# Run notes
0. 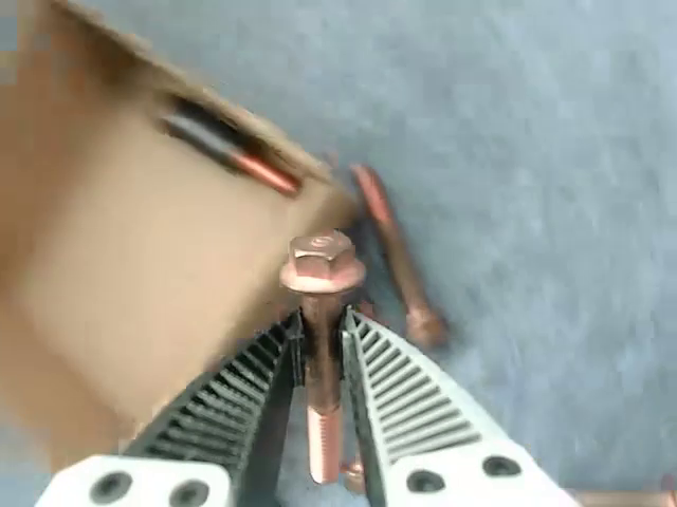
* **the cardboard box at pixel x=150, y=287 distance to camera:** 23.4 cm
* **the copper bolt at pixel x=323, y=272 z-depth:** 11.9 cm
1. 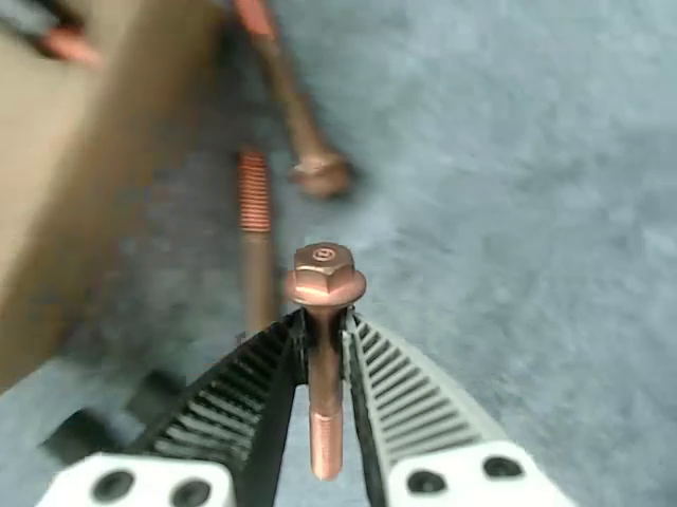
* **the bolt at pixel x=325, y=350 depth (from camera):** 12.1 cm
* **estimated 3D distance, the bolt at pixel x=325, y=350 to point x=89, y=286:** 10.6 cm
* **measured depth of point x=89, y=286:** 17.8 cm
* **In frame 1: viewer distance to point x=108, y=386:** 19.0 cm
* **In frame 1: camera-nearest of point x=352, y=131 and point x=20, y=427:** Point x=352, y=131
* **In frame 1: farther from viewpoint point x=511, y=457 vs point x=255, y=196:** Point x=255, y=196
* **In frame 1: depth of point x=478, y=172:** 15.2 cm
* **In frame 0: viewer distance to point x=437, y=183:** 20.0 cm
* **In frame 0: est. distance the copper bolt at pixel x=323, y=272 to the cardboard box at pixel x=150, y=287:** 14.5 cm
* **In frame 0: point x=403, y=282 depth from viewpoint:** 19.3 cm
